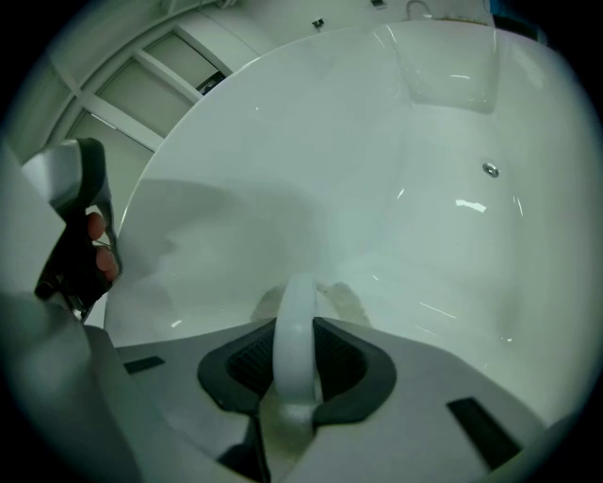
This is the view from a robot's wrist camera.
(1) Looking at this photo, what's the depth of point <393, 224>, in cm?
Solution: I'd estimate 36.2 centimetres.
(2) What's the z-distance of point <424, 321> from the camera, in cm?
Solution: It's about 25.0 centimetres away.
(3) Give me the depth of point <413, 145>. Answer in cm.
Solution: I'd estimate 39.4 centimetres.
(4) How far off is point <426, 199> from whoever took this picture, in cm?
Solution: Estimated at 33.2 centimetres.
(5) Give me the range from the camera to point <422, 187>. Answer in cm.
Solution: 34.6 centimetres.
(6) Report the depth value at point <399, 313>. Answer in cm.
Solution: It's about 28.0 centimetres away.
